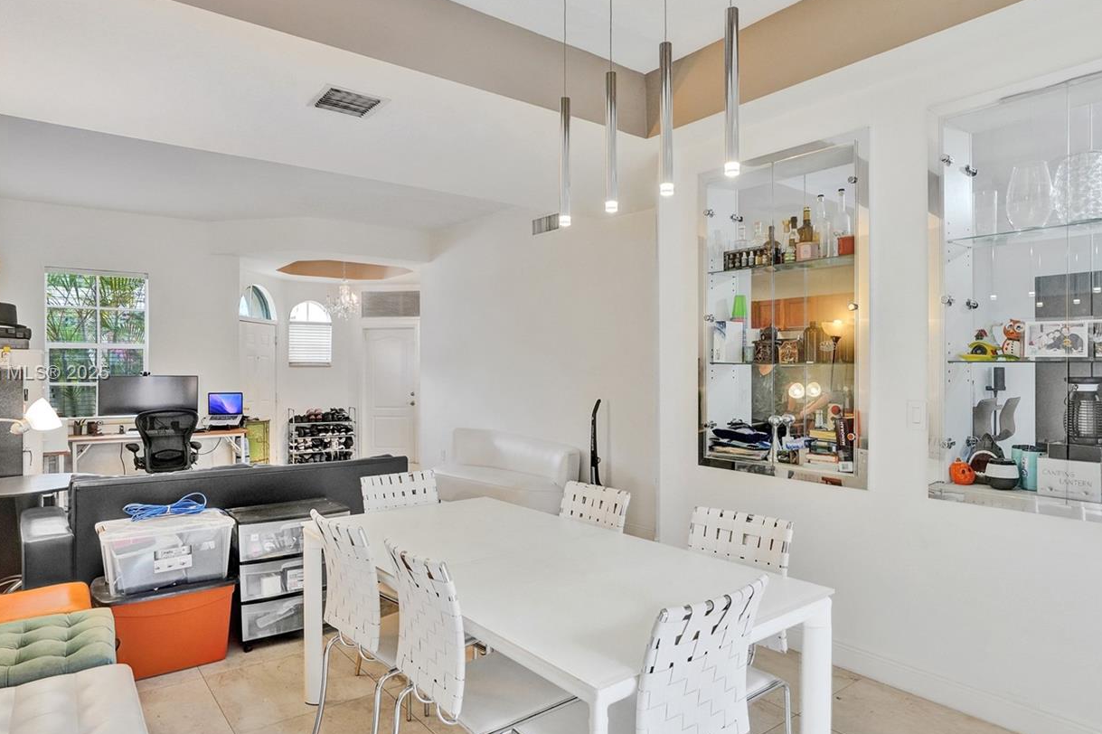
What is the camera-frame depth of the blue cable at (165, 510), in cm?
326.2
